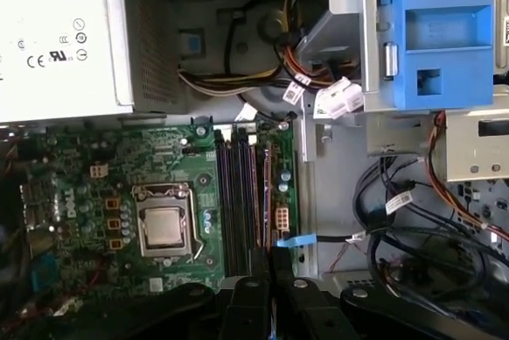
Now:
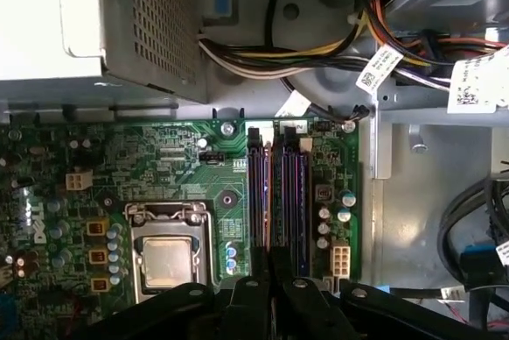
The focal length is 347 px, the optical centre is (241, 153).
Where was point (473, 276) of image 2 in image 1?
[374, 225]
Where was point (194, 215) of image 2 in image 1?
[180, 191]
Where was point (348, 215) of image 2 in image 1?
[286, 186]
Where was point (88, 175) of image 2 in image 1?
[105, 167]
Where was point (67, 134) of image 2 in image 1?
[89, 139]
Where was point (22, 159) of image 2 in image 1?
[57, 158]
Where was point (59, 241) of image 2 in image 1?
[85, 215]
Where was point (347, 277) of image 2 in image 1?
[287, 229]
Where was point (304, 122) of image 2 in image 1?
[254, 124]
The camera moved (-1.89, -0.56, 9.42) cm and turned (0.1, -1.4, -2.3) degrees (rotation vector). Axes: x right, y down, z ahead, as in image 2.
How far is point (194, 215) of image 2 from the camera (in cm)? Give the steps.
Match in image 1: (180, 191)
Lens distortion: small
Without the rotation = (180, 191) rotated by (-0.1, 1.4, 2.3) degrees = (187, 189)
Parallax in y = 189 - 215 = -26 px
Pixels from centre = 189 - 153 = 36 px
Depth = (focal length × move down - pixels from centre × move ahead) / parallax = (347 × (-0.56) - 36 × 9.42) / (-26) = (-194.32 - 339.12) / (-26) = -533.44 / (-26) = 20.5 cm
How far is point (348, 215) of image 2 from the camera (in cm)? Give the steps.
Match in image 1: (286, 186)
Lens distortion: small
Without the rotation = (286, 186) rotated by (-0.1, 1.4, 2.3) degrees = (293, 189)
Parallax in x = 293 - 348 = -55 px
Pixels from centre = 293 - 241 = 52 px
Depth = (focal length × move right - pixels from centre × move ahead) / parallax = (347 × (-1.89) - 52 × 9.42) / (-55) = (-655.83 - 489.84) / (-55) = -1145.67 / (-55) = 20.8 cm
